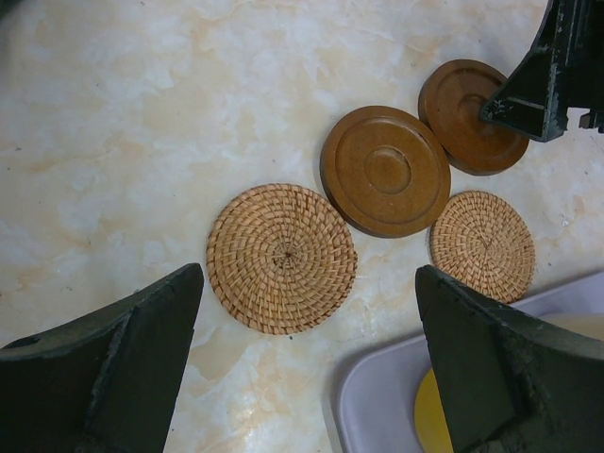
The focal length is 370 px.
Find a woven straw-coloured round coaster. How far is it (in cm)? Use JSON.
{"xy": [281, 255], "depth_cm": 26.1}
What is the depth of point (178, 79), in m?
0.28
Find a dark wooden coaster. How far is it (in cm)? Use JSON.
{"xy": [384, 165], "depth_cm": 29.4}
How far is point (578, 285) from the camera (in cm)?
31.8
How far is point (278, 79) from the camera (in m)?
0.30
